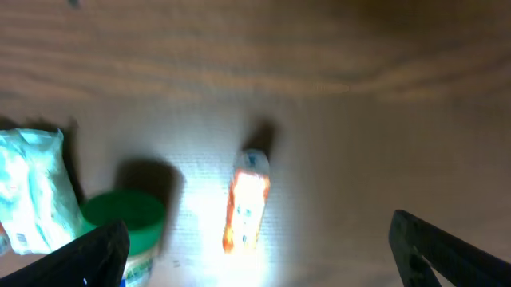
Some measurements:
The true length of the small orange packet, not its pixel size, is 3 inches.
